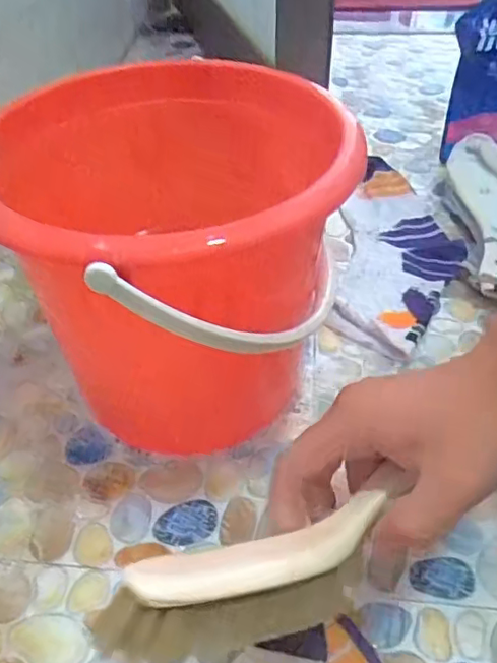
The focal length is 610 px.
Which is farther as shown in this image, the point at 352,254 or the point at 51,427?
the point at 352,254

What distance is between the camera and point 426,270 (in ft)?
1.790

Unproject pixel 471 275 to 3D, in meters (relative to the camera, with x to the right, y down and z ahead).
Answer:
(0.190, -0.048, 0.530)

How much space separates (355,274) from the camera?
547mm

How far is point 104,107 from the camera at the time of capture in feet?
1.347

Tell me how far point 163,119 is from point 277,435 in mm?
230

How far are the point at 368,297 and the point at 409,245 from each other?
3.68 inches

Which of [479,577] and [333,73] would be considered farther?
[333,73]

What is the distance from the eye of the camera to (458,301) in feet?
1.707

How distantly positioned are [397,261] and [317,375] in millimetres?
162

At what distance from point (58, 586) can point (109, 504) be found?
56mm

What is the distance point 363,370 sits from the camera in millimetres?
467

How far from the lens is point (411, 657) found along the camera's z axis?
1.053ft

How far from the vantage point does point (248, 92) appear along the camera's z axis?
40.0 cm

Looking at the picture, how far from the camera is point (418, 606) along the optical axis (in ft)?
1.115

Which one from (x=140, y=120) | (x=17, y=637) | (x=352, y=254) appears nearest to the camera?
(x=17, y=637)

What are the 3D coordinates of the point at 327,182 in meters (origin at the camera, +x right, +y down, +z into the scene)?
(0.038, -0.072, 0.297)

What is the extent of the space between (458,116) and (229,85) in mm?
342

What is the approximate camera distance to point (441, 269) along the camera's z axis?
1.784ft

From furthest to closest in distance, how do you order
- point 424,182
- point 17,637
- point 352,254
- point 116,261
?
1. point 424,182
2. point 352,254
3. point 17,637
4. point 116,261

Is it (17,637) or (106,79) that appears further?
(106,79)

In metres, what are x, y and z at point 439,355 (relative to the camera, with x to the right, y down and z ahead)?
(0.147, 0.018, 0.477)

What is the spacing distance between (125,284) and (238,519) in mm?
186
